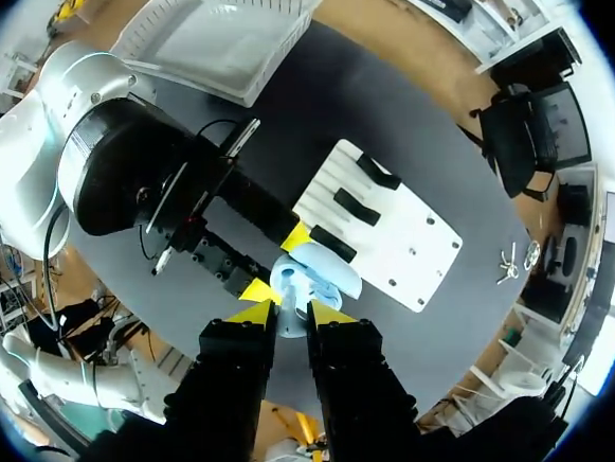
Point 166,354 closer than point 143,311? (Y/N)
N
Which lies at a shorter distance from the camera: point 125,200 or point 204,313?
Point 125,200
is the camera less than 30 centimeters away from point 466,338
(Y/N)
N
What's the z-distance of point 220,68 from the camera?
28.3 centimeters
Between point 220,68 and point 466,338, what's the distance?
77.2 centimeters
